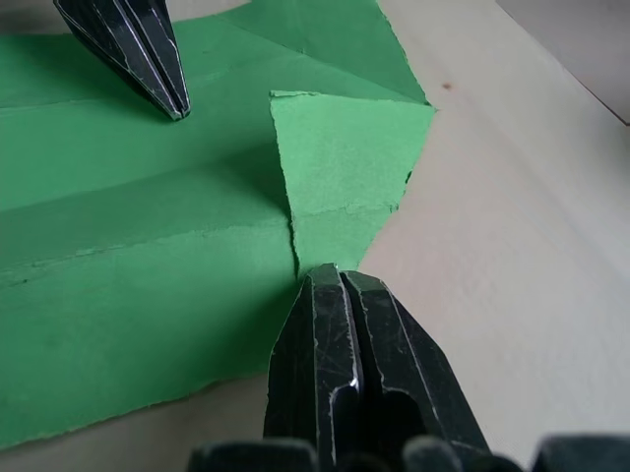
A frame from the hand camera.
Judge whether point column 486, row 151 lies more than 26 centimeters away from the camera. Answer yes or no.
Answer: No
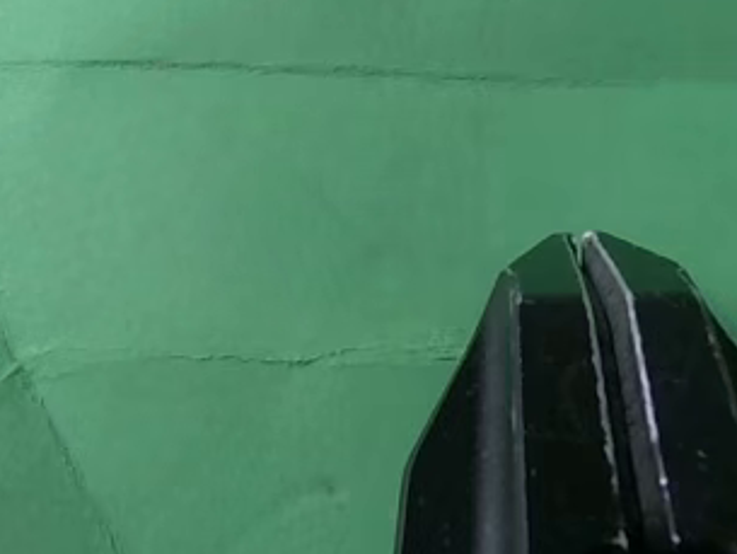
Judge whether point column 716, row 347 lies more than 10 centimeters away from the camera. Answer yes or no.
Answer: No
